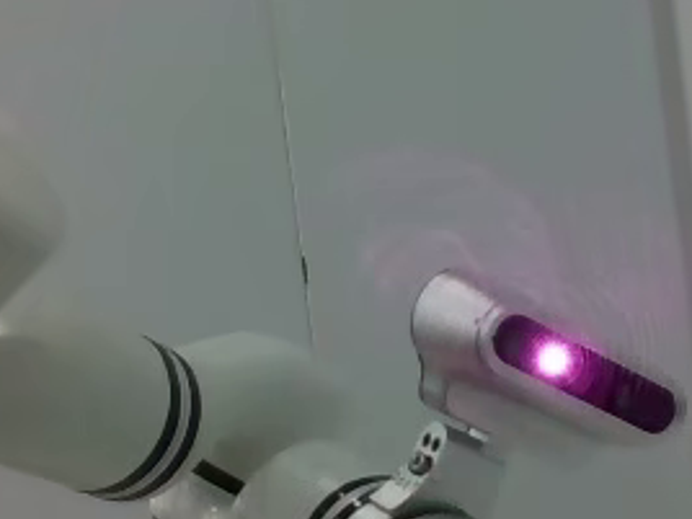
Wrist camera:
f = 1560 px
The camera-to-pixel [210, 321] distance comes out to 144 centimetres.
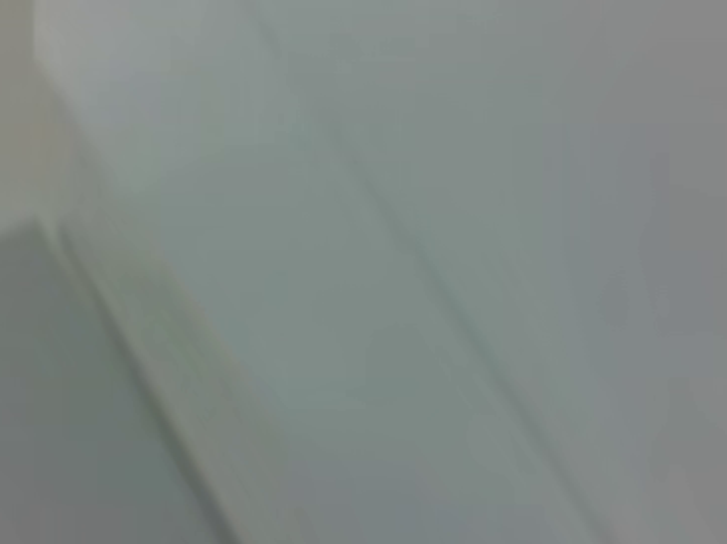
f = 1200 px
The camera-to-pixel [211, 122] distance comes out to 96 centimetres.
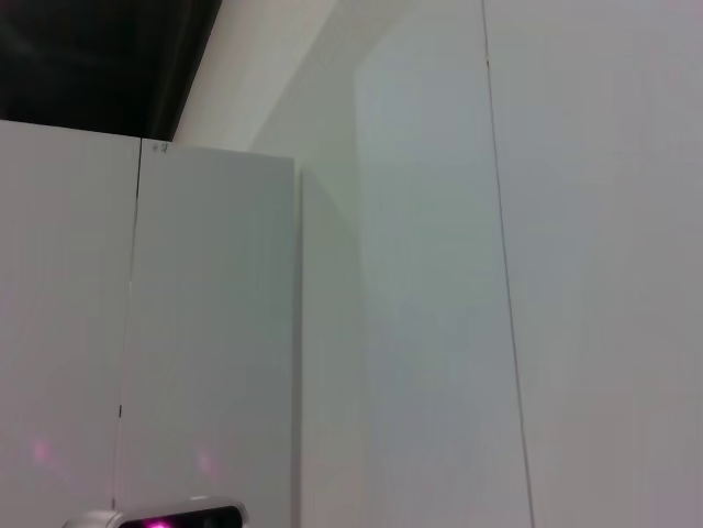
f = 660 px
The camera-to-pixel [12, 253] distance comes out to 134 centimetres.
